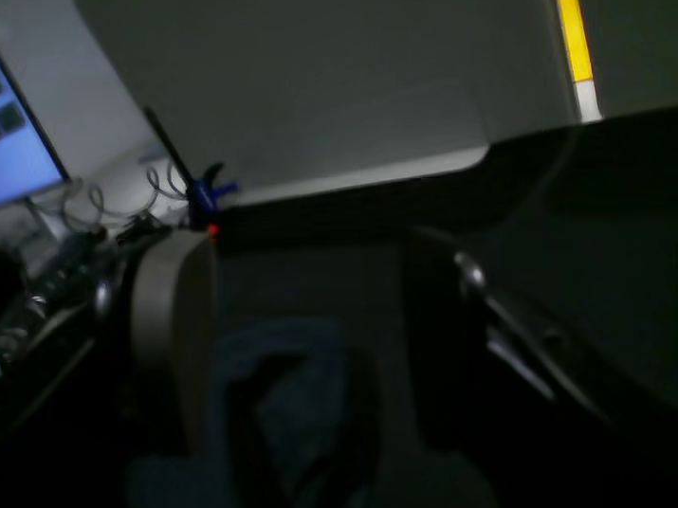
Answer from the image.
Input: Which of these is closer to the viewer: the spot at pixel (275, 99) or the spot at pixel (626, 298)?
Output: the spot at pixel (626, 298)
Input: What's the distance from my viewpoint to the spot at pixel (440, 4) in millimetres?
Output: 601 mm
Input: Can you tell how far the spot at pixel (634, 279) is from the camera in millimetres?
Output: 393 mm
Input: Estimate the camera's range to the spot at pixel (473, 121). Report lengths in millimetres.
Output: 662 mm
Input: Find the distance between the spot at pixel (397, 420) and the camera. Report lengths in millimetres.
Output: 362 mm
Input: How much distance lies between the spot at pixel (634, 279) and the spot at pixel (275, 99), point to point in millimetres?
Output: 503 mm
